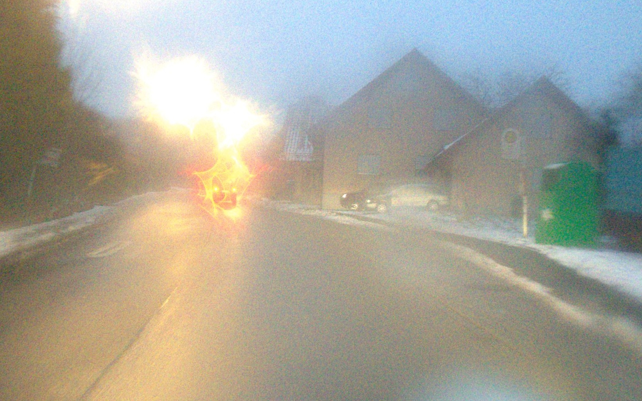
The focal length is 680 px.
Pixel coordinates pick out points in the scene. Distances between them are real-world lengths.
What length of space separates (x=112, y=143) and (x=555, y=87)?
72.4ft

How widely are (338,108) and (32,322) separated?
34.4 m

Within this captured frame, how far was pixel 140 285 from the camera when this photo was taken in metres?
10.5

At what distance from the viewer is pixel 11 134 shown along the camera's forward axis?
745 inches

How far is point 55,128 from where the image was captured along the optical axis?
71.3 ft

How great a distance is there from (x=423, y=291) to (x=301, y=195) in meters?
40.0

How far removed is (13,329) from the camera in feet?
23.4

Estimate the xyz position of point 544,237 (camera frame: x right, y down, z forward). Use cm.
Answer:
(564, 88, 1728)

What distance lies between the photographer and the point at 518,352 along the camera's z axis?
6626 millimetres

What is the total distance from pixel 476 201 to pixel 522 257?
20.9m

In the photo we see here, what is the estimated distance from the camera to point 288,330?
7320 millimetres

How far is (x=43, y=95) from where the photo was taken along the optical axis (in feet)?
65.0

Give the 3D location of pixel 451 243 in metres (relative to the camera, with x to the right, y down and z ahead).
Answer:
(3.62, 1.13, 18.98)

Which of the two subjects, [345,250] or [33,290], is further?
[345,250]

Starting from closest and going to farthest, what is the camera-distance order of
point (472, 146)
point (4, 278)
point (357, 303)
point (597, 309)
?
1. point (597, 309)
2. point (357, 303)
3. point (4, 278)
4. point (472, 146)

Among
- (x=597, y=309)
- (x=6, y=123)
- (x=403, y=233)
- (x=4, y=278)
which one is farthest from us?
(x=403, y=233)

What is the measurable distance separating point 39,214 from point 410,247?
41.4ft

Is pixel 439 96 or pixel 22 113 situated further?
pixel 439 96

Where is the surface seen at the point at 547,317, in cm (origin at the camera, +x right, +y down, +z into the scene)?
(273, 135, 827)

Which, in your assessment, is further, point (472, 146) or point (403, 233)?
point (472, 146)

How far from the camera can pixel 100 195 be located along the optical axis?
115 feet

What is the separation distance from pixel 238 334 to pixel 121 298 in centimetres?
277

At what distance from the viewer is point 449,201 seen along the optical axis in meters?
35.7
